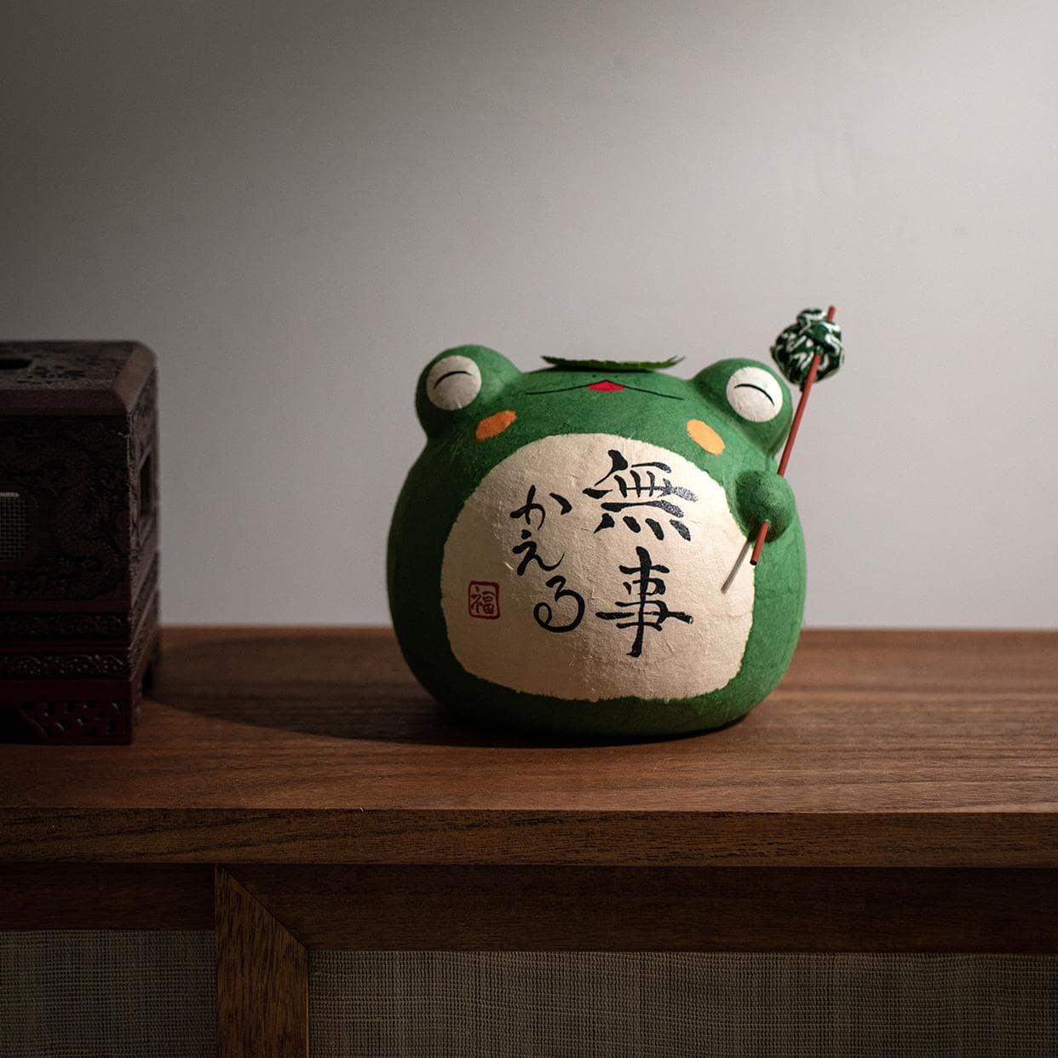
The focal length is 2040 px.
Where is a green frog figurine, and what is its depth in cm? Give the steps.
Pixel: (597, 545)
Edge pixels: (393, 523), (803, 567)
Size in pixels = √((803 - 393)² + (567 - 523)²) = 412 px
True size ≈ 11.7 cm
Distance from the camera = focal length · true size / size in pixels = 2040 · 11.7 / 412 = 57.9 cm
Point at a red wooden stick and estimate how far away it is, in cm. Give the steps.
Pixel: (791, 438)
Edge pixels: (751, 565), (831, 305)
Size in pixels = √((831 - 751)² + (565 - 305)²) = 272 px
True size ≈ 8.0 cm
Distance from the camera = focal length · true size / size in pixels = 2040 · 8.0 / 272 = 60.0 cm
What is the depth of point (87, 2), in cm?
73.9
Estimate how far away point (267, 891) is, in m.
0.549
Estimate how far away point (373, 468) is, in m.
0.783
